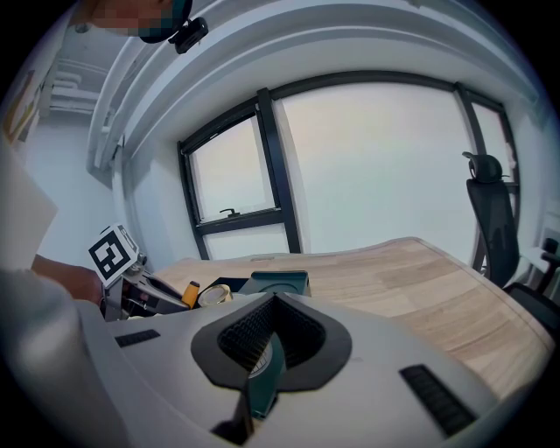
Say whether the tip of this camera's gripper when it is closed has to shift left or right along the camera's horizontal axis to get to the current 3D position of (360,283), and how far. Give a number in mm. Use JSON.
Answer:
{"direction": "right", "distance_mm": 213}

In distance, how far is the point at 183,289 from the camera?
1.343 ft

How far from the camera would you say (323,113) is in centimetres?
66.3

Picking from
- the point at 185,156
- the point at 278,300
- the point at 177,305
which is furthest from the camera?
the point at 185,156

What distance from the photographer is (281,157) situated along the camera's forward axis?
0.724 m

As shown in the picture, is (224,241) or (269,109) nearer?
(269,109)

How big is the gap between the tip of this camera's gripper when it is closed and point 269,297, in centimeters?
1.1

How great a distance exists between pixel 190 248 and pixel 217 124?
1.042 meters

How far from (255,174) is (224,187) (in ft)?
0.948

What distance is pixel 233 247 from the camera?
1.056 metres

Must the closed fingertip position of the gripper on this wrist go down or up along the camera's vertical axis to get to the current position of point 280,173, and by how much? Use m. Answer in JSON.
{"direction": "up", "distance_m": 0.367}

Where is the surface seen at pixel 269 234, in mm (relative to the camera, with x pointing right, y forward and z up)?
(-54, 930, -51)

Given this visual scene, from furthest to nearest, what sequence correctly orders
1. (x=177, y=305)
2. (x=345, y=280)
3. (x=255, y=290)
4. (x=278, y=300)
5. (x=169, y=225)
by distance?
(x=169, y=225) > (x=345, y=280) > (x=255, y=290) > (x=177, y=305) > (x=278, y=300)

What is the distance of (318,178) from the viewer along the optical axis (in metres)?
0.775

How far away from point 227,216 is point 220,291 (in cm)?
98.3

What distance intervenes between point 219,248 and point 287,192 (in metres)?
0.780

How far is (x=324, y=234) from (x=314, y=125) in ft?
2.332

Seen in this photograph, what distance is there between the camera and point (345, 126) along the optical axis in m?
0.647

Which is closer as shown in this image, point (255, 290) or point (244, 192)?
point (255, 290)

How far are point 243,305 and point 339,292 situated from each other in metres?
0.276

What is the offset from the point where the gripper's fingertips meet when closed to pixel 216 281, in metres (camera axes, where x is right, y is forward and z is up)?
(-0.165, 0.233, -0.100)

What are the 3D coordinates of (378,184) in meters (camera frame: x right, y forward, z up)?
(0.611, 0.669, 0.259)

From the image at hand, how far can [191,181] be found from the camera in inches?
40.35

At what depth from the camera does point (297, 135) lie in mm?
747

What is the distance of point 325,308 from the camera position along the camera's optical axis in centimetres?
7.7

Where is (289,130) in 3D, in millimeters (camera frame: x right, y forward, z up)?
(76, 753, 628)

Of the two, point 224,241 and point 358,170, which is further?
point 224,241
